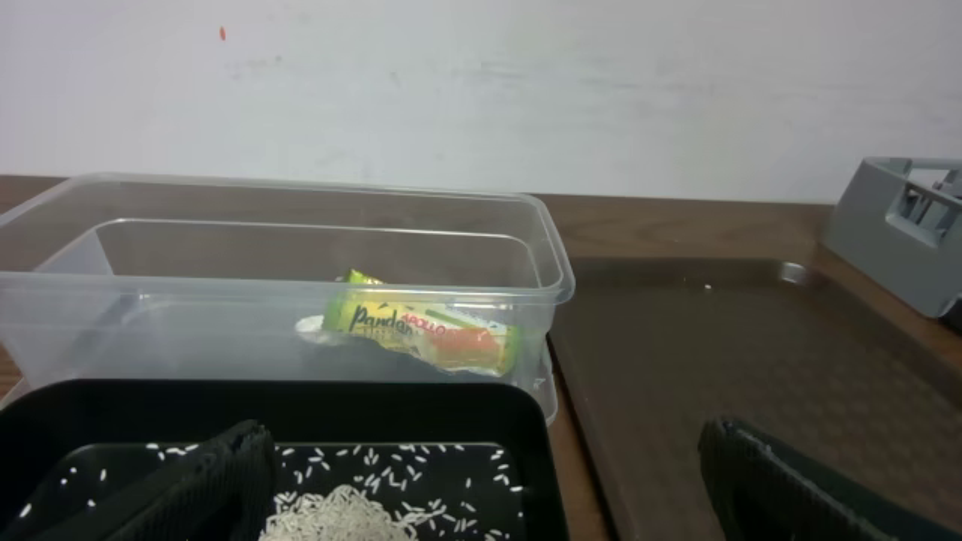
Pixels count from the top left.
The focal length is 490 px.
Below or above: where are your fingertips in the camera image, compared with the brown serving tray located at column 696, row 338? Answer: In the camera image, the fingertips are below the brown serving tray located at column 696, row 338.
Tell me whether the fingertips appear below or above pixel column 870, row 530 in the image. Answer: The fingertips appear above pixel column 870, row 530 in the image.
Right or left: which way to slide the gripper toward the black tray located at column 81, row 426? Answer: Pretty sure it's left.
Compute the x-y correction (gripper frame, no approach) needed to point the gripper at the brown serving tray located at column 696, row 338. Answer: The sideways and vertical offset from the gripper's axis to the brown serving tray located at column 696, row 338 is 16.9 centimetres right and 14.7 centimetres down.
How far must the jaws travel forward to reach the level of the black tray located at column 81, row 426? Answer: It's 12.4 centimetres.
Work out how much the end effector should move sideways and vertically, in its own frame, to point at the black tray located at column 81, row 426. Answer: In the gripper frame, pointing the fingers straight at the black tray located at column 81, row 426 calls for a shift of 21.5 centimetres left and 11.6 centimetres down.
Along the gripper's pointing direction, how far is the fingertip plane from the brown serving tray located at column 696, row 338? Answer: The brown serving tray located at column 696, row 338 is 25.5 centimetres ahead.
